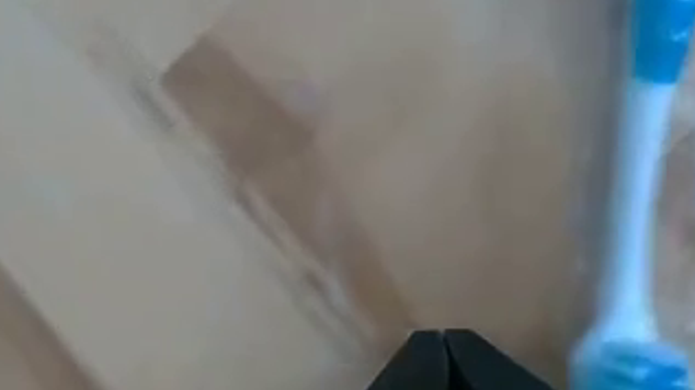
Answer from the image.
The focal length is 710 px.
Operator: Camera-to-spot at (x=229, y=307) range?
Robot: The depth of the spot at (x=229, y=307) is 11.5 cm.
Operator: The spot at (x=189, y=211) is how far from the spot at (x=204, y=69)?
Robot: Measured point to point, the spot at (x=204, y=69) and the spot at (x=189, y=211) are 2.3 cm apart.
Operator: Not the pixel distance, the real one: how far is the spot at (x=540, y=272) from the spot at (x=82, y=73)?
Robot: The distance from the spot at (x=540, y=272) to the spot at (x=82, y=73) is 8.0 cm.
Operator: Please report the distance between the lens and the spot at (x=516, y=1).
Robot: The picture puts the spot at (x=516, y=1) at a depth of 10.2 cm.
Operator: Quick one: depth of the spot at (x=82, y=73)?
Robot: The spot at (x=82, y=73) lies at roughly 11.9 cm from the camera.
